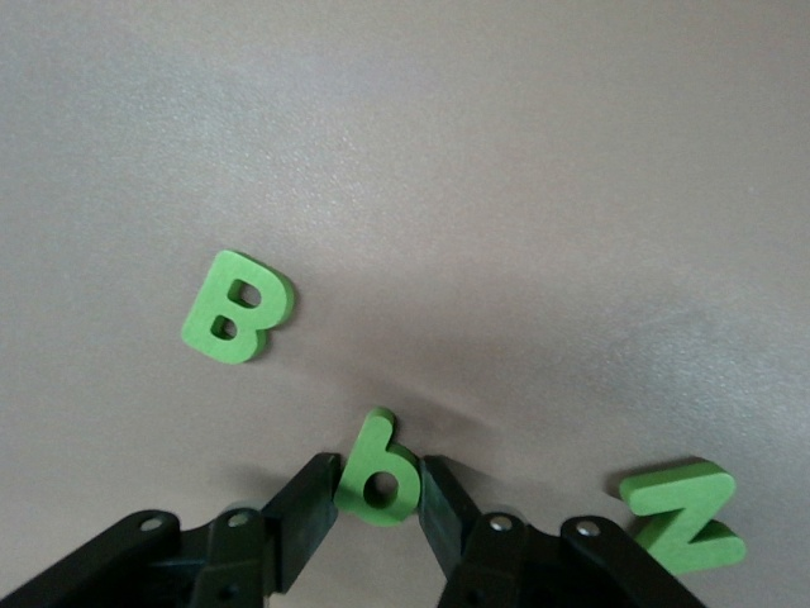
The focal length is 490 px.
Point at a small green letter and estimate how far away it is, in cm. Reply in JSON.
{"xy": [220, 304], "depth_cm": 14.2}
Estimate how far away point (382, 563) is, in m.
0.158
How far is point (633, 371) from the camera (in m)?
0.149
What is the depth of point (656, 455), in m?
0.152
